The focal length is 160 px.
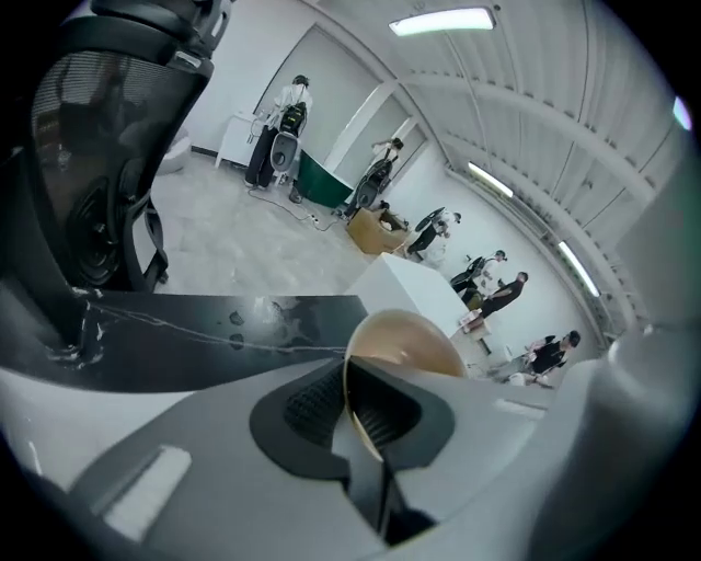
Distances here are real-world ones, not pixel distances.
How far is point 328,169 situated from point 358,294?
9.617 ft

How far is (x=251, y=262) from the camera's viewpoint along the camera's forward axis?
115.7 centimetres

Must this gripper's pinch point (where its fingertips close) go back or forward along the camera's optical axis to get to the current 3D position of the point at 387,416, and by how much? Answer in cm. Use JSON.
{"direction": "back", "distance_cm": 4.1}

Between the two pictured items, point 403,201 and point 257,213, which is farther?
point 403,201

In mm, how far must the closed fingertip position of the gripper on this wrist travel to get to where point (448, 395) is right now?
66

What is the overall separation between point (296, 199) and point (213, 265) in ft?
5.652

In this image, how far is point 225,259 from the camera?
102.9 cm

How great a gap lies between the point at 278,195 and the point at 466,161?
13.560 ft

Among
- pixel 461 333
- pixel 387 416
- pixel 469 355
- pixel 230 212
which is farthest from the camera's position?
pixel 461 333

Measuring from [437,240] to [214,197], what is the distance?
421.2cm

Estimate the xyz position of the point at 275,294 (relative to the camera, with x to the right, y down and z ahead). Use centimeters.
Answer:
(-50.2, 12.6, 110.6)

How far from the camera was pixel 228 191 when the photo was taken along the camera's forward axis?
5.074 feet

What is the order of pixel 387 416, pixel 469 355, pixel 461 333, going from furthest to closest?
1. pixel 461 333
2. pixel 469 355
3. pixel 387 416

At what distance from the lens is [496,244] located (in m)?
2.952

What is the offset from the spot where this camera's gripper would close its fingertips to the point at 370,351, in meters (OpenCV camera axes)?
(0.013, 0.014, 0.030)

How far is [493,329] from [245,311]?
432.9 centimetres

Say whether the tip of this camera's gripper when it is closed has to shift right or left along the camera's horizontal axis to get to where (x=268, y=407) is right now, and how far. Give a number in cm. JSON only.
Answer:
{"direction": "left", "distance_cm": 3.7}

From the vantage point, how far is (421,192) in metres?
4.016

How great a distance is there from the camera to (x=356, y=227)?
247.6 cm

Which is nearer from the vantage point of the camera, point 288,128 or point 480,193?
point 288,128

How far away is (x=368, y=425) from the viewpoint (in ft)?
0.270

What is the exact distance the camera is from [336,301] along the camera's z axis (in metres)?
0.279

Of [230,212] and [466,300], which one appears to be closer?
[230,212]

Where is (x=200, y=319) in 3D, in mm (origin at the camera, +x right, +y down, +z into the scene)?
(-152, 45, 137)

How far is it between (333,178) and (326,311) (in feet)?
9.078

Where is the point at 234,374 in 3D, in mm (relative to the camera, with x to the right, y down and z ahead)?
(-108, 94, 128)

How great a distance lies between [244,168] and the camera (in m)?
2.044
